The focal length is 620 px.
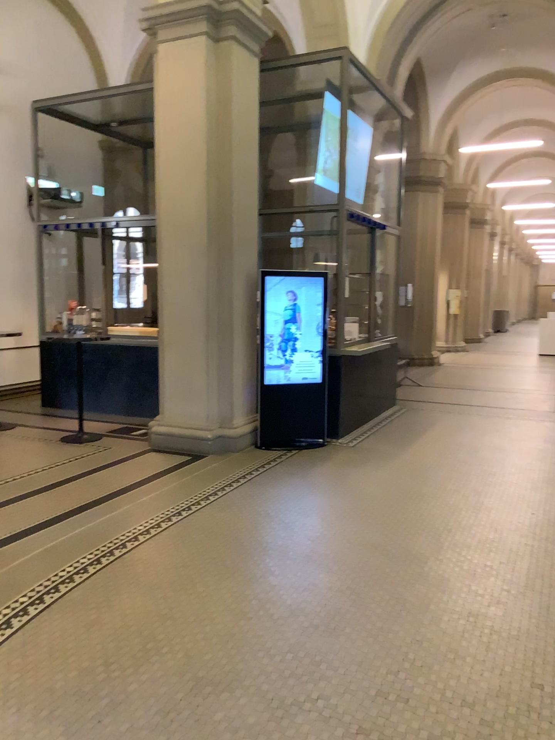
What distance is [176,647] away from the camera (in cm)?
269

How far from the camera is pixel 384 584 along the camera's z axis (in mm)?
3309

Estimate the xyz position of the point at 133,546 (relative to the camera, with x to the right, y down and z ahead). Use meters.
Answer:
(-0.87, 1.12, 3.74)

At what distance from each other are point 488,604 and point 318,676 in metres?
1.09

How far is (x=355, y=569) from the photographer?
348 cm

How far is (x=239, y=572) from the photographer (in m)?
3.42

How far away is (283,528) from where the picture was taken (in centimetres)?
407

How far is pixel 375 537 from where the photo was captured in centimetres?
393

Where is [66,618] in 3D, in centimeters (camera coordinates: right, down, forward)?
(-99, 122, 291)

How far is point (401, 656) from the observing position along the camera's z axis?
104 inches

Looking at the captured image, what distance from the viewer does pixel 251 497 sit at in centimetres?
472

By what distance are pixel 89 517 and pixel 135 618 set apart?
1.45m

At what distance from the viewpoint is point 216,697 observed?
2.36 meters

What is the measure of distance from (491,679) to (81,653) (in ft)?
5.63

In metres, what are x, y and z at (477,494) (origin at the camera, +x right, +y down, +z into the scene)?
(1.52, 1.00, 4.66)
